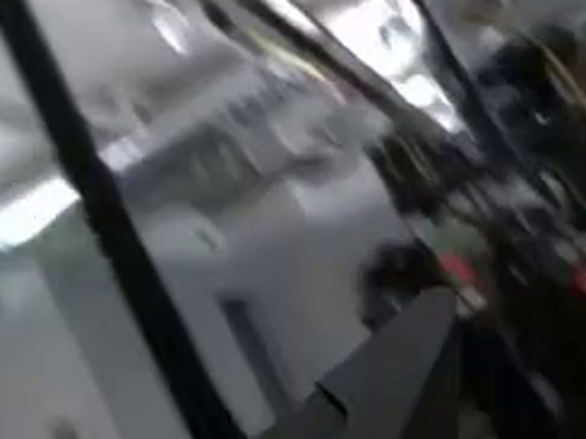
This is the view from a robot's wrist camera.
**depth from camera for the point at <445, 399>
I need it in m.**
Roughly 0.085 m.

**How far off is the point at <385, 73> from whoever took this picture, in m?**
Roughly 3.814 m.

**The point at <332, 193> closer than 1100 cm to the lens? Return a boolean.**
True

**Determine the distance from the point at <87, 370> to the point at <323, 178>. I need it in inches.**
Roughly 67.9 in.

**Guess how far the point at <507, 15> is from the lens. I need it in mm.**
Roughly 4075 mm.

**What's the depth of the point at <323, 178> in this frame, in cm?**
Roughly 447.1 cm.

